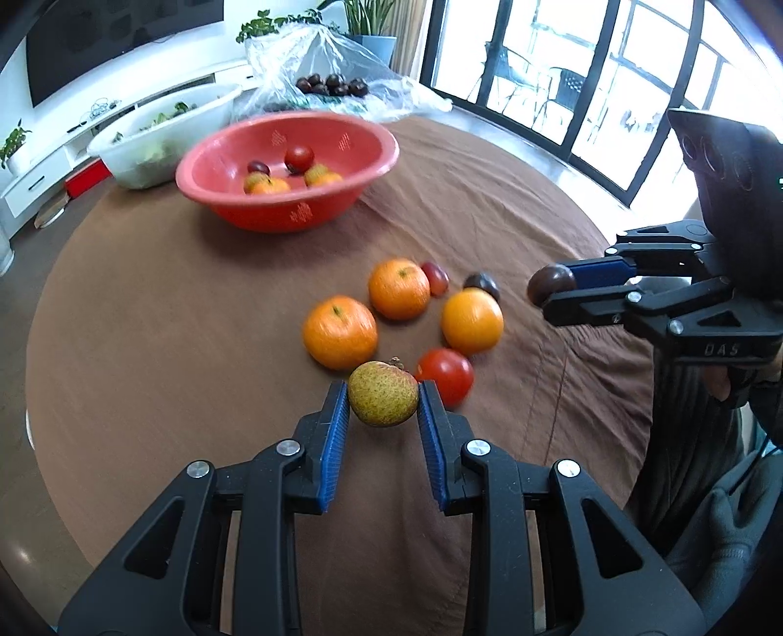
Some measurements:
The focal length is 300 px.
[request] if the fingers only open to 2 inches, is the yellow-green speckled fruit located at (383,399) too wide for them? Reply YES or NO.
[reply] NO
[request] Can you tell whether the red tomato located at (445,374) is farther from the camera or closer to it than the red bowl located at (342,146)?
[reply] closer
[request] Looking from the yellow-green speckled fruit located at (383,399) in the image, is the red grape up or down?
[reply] up
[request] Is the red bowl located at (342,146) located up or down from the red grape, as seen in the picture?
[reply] up
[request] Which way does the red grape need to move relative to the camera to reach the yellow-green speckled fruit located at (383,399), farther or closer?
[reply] closer
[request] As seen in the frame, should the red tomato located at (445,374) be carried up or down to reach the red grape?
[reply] up
